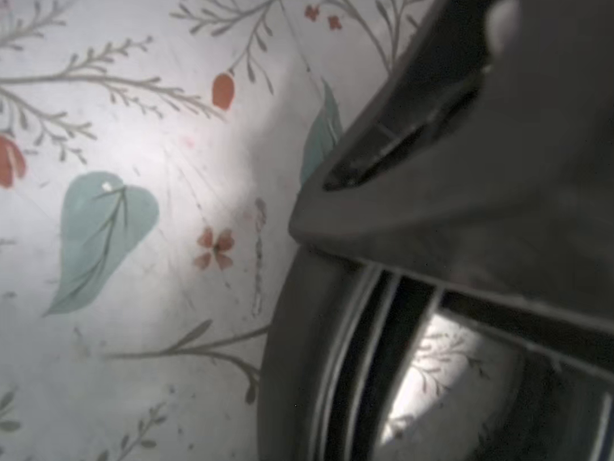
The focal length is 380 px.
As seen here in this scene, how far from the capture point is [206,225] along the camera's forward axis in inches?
3.90

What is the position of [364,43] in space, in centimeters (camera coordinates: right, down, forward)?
(1.7, -5.0, 11.4)

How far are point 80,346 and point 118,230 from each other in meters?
0.027

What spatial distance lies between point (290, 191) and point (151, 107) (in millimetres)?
39

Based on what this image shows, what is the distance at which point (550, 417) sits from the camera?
11.4 centimetres

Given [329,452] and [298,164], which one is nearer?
[329,452]

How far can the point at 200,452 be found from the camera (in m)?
0.096

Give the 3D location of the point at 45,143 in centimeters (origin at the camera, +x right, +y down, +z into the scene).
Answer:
(-5.8, -1.8, 9.0)

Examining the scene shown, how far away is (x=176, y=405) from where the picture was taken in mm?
95

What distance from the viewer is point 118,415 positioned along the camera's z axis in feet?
0.299

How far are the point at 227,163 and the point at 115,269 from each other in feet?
0.120

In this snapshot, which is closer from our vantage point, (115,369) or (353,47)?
(115,369)

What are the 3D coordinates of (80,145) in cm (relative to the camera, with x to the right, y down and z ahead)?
(-5.2, -1.8, 9.2)

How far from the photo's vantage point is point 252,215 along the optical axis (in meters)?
0.103

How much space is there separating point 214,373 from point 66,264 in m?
0.042

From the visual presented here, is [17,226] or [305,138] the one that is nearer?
[17,226]

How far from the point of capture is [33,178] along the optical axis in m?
0.089

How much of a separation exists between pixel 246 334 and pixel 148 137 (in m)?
0.052

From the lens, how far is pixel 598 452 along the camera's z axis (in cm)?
10.3

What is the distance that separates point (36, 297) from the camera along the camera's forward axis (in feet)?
0.288

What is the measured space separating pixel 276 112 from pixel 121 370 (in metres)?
0.073
